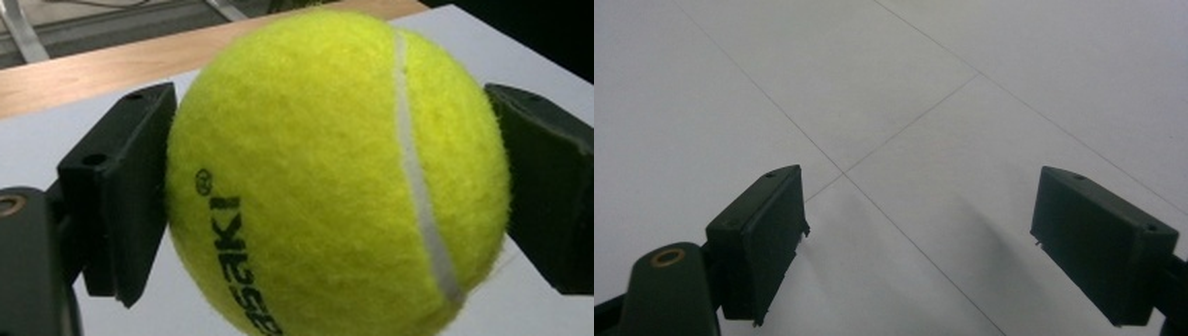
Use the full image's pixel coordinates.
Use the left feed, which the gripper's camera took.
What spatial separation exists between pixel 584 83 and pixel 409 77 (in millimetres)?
593

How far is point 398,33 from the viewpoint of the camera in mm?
72

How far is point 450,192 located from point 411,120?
0.037ft

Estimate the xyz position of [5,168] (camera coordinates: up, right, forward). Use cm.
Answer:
(0.0, -20.2, 30.9)

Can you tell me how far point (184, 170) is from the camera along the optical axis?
0.236 feet

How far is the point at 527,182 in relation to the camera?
8.7cm

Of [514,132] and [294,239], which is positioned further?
[514,132]

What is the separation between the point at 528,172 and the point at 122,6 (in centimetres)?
213.5

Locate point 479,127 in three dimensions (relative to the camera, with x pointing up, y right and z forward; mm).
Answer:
(6, 28, 69)

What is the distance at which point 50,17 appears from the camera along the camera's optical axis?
176.9cm

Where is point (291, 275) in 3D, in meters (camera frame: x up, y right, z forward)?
(-0.015, -0.001, 0.062)

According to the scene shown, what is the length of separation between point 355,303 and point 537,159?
0.05 meters

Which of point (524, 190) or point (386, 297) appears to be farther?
point (524, 190)

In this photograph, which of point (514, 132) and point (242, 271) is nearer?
point (242, 271)

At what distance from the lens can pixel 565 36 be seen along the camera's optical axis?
109.9cm

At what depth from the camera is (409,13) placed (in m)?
0.65

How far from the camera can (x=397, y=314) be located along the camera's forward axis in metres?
0.06

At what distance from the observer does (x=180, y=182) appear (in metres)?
0.07

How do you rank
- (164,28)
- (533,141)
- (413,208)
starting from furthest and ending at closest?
1. (164,28)
2. (533,141)
3. (413,208)

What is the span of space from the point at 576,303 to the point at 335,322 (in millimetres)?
307

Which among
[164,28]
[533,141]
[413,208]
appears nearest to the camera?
[413,208]

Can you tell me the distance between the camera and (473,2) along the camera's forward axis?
4.447 feet
